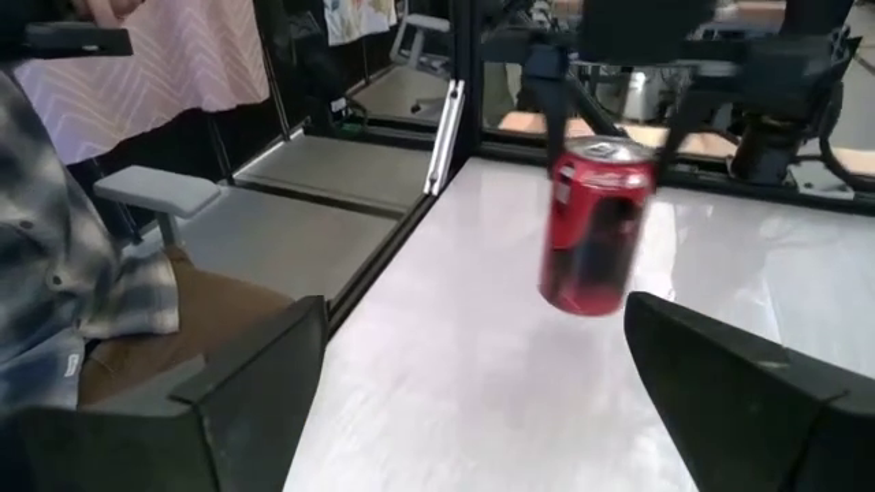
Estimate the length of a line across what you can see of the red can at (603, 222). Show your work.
Actual size: about 6.0 cm
Opposite edges: (549, 217), (641, 227)
Size in pixels = sqrt((641 - 549)^2 + (227 - 217)^2) = 93 px
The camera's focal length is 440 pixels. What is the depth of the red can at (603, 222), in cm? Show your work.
Depth = focal length * actual size / size in pixels = 440 * 6.0 / 93 = 28.4 cm
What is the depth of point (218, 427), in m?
0.062
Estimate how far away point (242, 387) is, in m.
0.068
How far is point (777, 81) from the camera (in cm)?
24.5
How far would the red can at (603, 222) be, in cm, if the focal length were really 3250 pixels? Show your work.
Depth = focal length * actual size / size in pixels = 3250 * 6.0 / 93 = 209.7 cm
